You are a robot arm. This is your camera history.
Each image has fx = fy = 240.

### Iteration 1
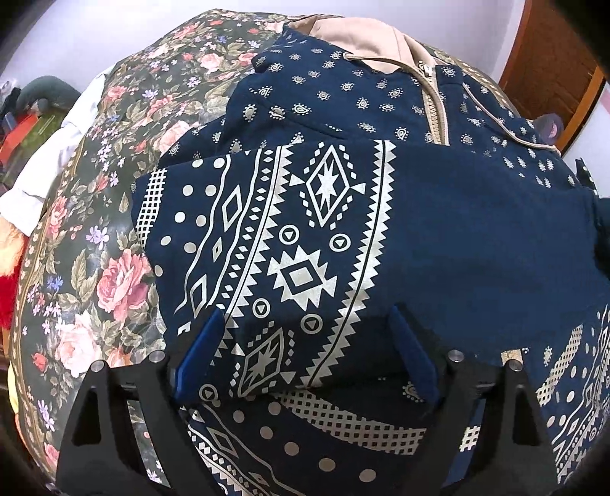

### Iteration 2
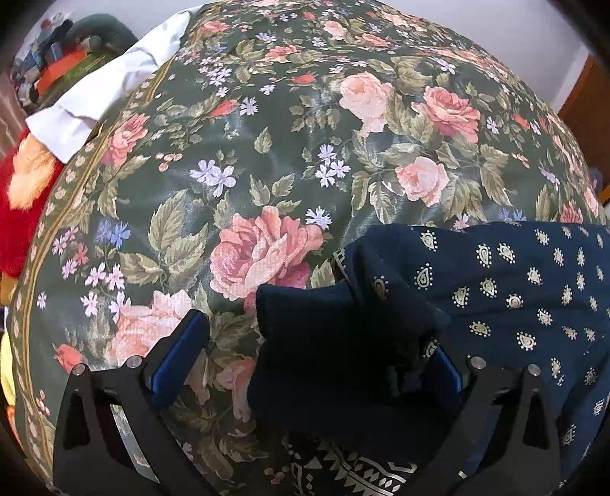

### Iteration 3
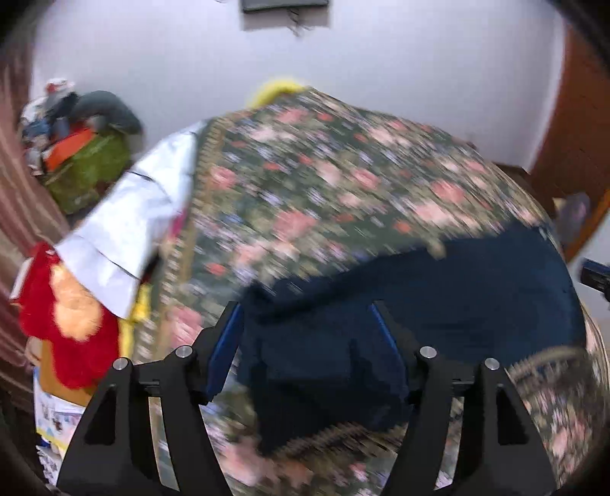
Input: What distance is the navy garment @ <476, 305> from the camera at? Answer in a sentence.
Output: The navy garment @ <476, 305> has a depth from the camera of 17.4 cm.
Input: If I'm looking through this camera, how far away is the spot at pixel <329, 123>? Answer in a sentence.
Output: Along the camera's viewing axis, the spot at pixel <329, 123> is 47.2 cm out.
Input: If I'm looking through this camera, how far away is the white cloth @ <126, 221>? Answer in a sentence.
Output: Measured from the camera, the white cloth @ <126, 221> is 36.3 cm away.
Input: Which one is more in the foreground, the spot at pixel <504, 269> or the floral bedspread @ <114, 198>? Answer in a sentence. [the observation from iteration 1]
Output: Of the spot at pixel <504, 269> and the floral bedspread @ <114, 198>, the shallower in depth is the spot at pixel <504, 269>.
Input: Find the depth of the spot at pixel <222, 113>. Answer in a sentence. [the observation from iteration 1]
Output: Relative to the camera, the spot at pixel <222, 113> sits at a depth of 16.9 cm.
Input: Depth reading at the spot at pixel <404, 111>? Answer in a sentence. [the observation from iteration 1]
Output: The spot at pixel <404, 111> has a depth from the camera of 14.0 cm.
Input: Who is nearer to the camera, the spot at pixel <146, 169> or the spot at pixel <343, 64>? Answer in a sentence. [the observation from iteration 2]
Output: Between the spot at pixel <343, 64> and the spot at pixel <146, 169>, the nearer to the camera turns out to be the spot at pixel <146, 169>.
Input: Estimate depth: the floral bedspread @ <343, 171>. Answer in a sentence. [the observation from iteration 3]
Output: The range from the camera to the floral bedspread @ <343, 171> is 42.3 cm.
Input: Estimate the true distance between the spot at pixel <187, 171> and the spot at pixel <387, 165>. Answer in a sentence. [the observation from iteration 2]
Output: The distance from the spot at pixel <187, 171> to the spot at pixel <387, 165> is 12.7 cm.
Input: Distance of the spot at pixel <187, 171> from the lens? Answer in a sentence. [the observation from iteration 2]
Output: The spot at pixel <187, 171> has a depth from the camera of 12.9 cm.
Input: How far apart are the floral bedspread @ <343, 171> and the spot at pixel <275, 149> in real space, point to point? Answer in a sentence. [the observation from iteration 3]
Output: The 3D distance between the floral bedspread @ <343, 171> and the spot at pixel <275, 149> comes to 14.6 cm.
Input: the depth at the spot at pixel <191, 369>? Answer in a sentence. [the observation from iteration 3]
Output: From the lens, the spot at pixel <191, 369> is about 6.8 cm away.
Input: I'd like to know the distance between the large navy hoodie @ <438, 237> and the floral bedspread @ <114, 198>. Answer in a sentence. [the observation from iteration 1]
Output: The distance separating the large navy hoodie @ <438, 237> and the floral bedspread @ <114, 198> is roughly 26.9 cm.
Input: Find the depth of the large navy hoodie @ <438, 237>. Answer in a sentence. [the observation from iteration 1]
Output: Relative to the camera, the large navy hoodie @ <438, 237> sits at a depth of 11.6 cm.
